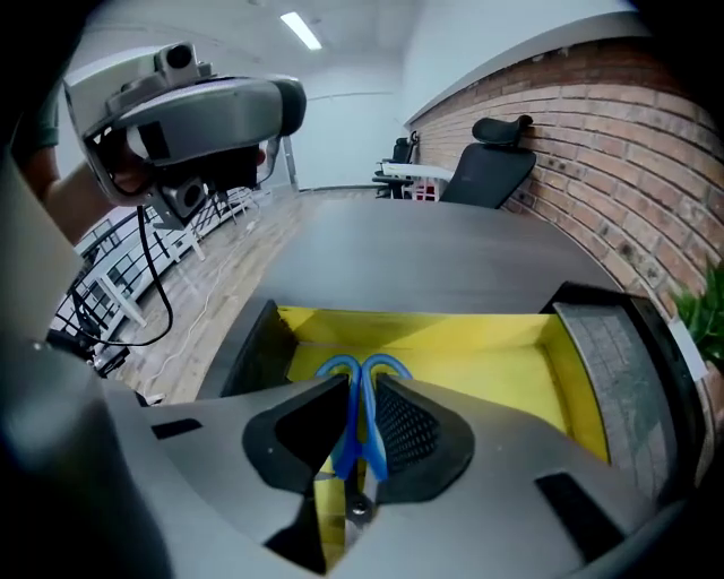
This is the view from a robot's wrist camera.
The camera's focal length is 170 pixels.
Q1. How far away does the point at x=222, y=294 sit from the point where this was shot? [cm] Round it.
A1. 132cm.

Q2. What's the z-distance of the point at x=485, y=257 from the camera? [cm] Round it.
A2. 23cm.

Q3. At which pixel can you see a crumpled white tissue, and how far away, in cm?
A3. There isn't a crumpled white tissue in this view.

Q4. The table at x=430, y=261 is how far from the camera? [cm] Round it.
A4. 22cm.

